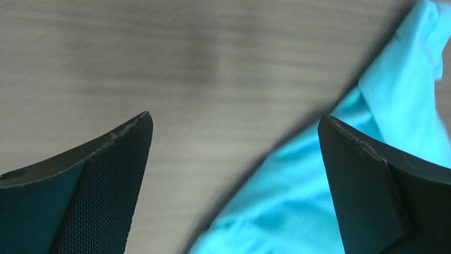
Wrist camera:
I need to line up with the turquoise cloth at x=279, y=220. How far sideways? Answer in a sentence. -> Measured sideways from the fingers, the position of the turquoise cloth is 3.3 cm right.
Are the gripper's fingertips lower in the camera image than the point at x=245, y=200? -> No.
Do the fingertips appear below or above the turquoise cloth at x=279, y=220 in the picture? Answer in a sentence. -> The fingertips appear above the turquoise cloth at x=279, y=220 in the picture.
